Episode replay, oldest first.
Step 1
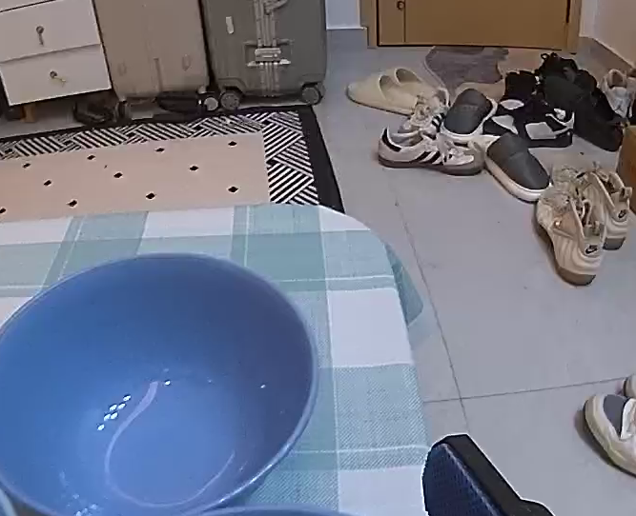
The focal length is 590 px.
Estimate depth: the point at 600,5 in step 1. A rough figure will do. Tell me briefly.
Approximately 7 ft.
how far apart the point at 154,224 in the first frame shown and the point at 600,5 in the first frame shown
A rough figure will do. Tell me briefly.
8 ft or so.
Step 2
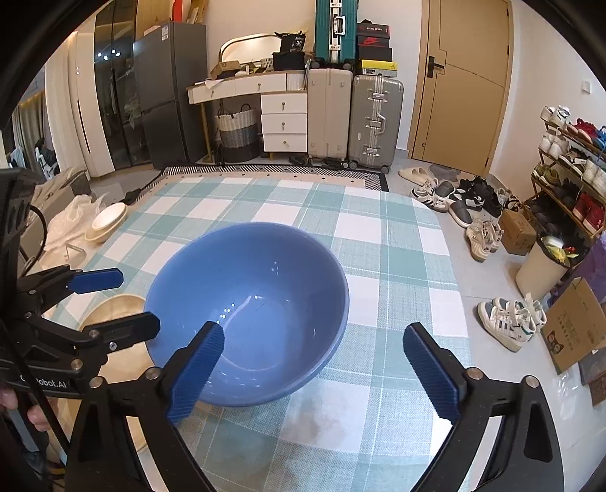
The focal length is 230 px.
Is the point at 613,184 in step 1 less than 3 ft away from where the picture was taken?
no
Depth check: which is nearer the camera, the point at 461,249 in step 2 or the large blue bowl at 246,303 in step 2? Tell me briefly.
The large blue bowl at 246,303 in step 2.
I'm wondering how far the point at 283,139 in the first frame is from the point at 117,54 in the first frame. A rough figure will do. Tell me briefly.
Close to 2 ft.
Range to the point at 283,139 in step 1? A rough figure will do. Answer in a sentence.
Its depth is about 5 ft.
